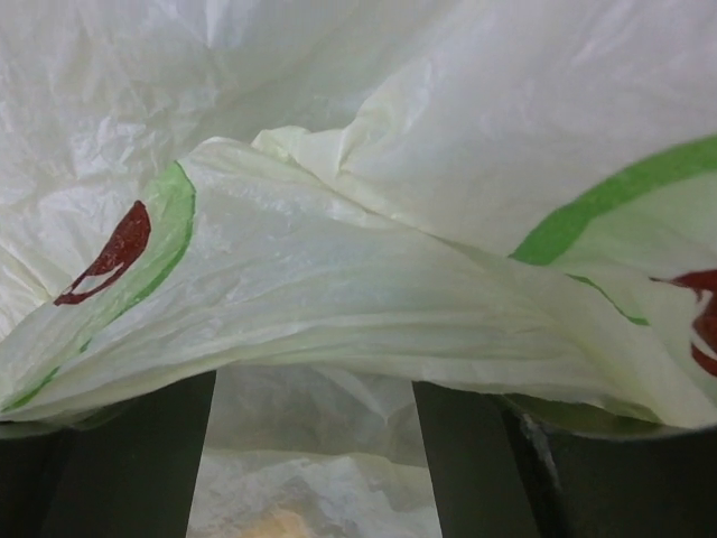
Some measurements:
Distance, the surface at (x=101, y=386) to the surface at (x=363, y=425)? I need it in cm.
9.1

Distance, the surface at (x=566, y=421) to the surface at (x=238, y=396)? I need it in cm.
10.5

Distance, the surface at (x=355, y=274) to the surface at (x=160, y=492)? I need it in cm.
5.8

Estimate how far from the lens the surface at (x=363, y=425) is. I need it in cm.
15.4

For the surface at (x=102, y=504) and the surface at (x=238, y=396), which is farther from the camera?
surface at (x=238, y=396)

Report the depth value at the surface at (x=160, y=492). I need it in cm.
9.2

